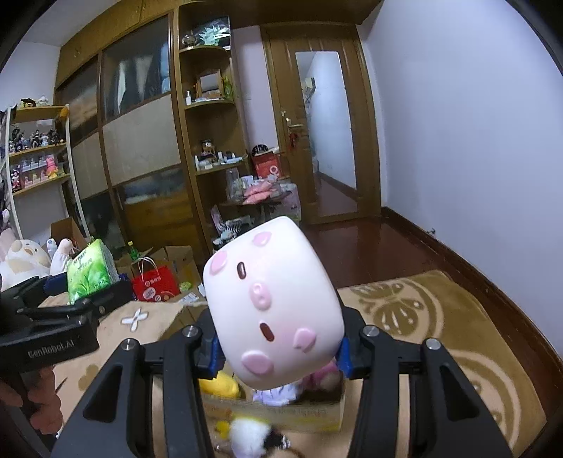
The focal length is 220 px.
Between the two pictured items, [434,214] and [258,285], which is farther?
[434,214]

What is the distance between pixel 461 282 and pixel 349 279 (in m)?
0.718

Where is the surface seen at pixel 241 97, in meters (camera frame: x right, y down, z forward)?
(-0.313, -1.078, 1.453)

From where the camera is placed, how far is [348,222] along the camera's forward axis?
6.623ft

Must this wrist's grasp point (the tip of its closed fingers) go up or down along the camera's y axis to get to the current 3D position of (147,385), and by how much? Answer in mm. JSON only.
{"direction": "down", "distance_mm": 23}

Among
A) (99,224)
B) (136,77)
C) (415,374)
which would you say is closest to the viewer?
(415,374)

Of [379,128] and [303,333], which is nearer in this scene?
[303,333]

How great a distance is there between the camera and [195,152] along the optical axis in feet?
4.107

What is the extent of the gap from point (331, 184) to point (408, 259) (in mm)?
1014

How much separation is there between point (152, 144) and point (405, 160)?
6.128 feet

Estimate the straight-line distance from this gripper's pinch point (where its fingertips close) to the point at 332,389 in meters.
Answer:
0.150

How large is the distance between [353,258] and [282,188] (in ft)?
2.233

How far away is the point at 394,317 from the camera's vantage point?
340mm

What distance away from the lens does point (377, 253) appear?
1.448 meters

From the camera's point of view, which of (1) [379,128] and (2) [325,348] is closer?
(2) [325,348]

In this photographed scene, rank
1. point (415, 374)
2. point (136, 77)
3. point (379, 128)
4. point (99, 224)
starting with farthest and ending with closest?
point (379, 128), point (99, 224), point (136, 77), point (415, 374)

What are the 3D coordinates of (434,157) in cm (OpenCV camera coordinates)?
(100.8, -50.3, 109.8)

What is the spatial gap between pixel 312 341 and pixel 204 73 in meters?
1.716

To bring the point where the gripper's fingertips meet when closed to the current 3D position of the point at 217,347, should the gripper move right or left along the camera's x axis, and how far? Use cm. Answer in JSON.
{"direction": "left", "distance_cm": 2.7}

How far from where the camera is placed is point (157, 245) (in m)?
1.470

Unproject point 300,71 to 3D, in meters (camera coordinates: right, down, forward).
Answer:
(0.176, -1.438, 1.523)

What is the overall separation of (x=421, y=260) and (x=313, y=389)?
1.405m

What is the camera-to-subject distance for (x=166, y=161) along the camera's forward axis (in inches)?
47.15

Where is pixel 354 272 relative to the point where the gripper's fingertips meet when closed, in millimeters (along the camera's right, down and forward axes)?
(458, 205, 1159)

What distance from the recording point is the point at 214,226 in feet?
4.823

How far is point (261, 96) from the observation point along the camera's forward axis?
1585 mm

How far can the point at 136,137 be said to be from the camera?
3.661 feet
